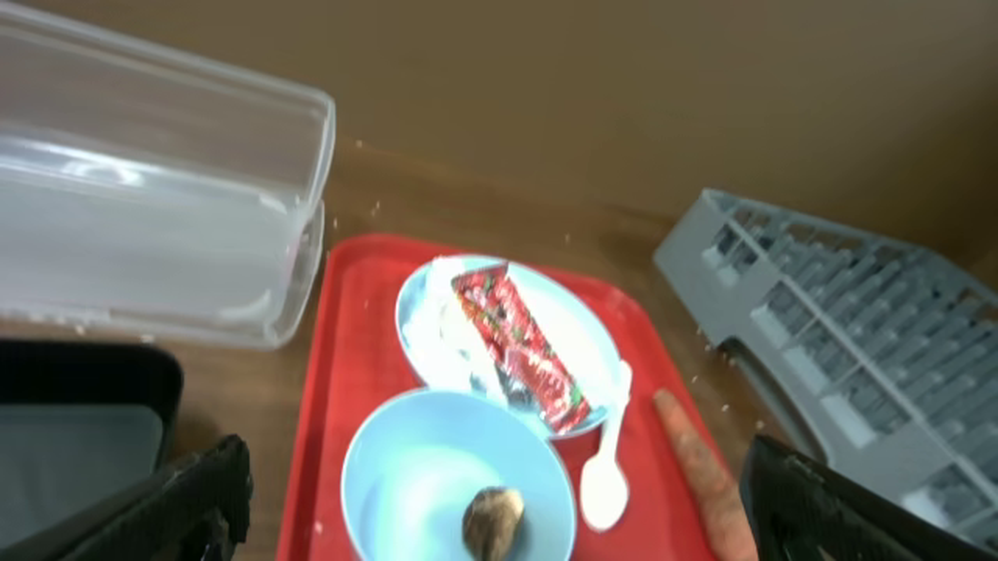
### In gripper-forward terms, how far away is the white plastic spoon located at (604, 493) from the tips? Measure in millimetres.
The forward offset of the white plastic spoon located at (604, 493) from the gripper's fingertips along the gripper's pointing direction is 161mm.

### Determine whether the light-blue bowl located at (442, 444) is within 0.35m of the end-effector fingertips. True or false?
true

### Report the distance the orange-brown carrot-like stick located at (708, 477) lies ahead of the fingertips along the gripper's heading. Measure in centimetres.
Measured along the approach axis, the fingertips are short of the orange-brown carrot-like stick located at (708, 477) by 18.2cm.

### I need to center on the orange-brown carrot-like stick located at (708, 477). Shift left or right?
For alignment with the orange-brown carrot-like stick located at (708, 477), the direction of travel is right.

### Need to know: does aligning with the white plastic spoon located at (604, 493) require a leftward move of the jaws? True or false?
false

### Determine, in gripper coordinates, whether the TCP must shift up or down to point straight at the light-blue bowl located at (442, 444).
For pointing at the light-blue bowl located at (442, 444), the required vertical shift in the gripper's frame is down.

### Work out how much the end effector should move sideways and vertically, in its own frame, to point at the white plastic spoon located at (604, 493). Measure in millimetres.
To line the gripper up with the white plastic spoon located at (604, 493) in its own frame, it should move 67mm right and 192mm down.

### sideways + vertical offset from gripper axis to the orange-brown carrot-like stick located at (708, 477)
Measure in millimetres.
To line the gripper up with the orange-brown carrot-like stick located at (708, 477) in its own frame, it should move 144mm right and 202mm down.

